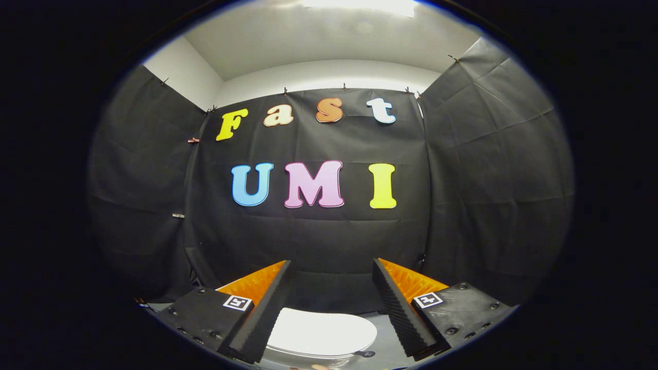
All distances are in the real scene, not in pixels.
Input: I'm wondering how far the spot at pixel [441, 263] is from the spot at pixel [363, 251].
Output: 471 mm
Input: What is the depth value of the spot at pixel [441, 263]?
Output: 723 mm
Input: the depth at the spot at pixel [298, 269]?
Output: 876 mm
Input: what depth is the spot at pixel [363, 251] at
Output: 875 mm
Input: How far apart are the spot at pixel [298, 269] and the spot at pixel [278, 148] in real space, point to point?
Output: 879 mm
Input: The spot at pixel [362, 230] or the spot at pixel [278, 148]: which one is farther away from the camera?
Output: the spot at pixel [278, 148]
